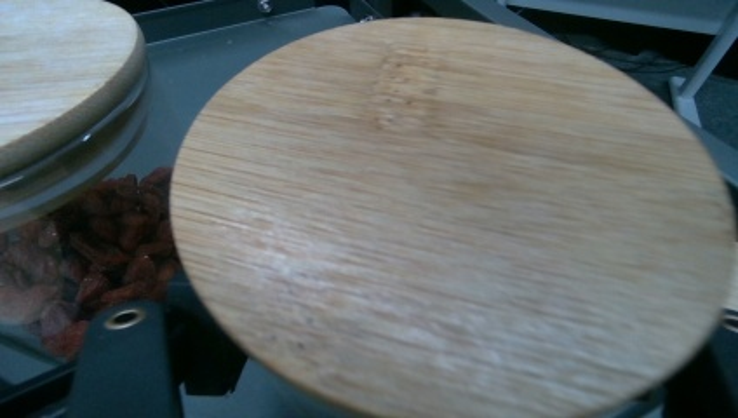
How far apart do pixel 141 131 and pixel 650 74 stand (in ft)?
6.540

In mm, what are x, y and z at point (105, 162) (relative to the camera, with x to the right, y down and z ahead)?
(-48, -8, 68)

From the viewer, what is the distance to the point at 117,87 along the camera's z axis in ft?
0.218

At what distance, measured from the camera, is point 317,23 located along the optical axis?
26.5cm

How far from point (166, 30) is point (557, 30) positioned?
1918 mm

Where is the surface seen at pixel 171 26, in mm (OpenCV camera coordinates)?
(-131, -121, 249)

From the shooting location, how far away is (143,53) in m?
0.075

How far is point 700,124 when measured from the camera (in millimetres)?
1306

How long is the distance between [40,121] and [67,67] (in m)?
0.016

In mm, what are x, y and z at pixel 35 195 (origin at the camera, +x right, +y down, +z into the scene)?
(-54, -2, 61)

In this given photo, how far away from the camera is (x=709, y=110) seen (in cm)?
137.4

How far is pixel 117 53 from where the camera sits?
0.071m

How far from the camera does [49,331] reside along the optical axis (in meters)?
0.088

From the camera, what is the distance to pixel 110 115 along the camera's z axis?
0.217 feet

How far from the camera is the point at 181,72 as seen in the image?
0.752ft
